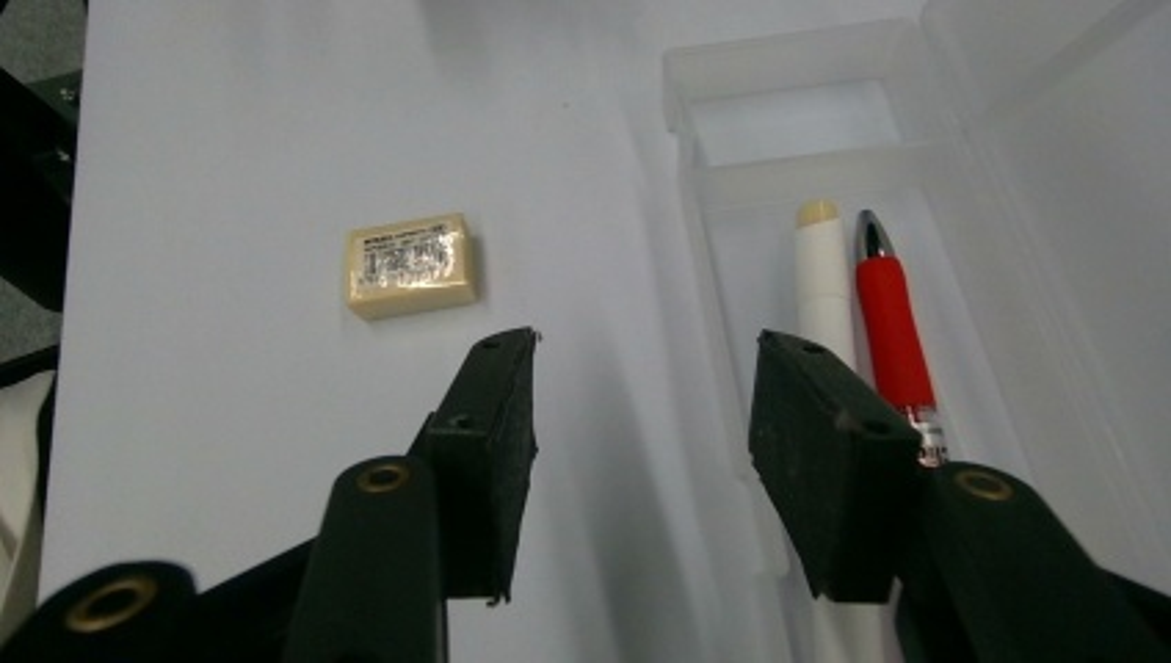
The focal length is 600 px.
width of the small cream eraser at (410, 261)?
3.3 cm
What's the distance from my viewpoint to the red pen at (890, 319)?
14.4 cm
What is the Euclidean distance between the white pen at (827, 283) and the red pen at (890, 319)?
1.7 cm
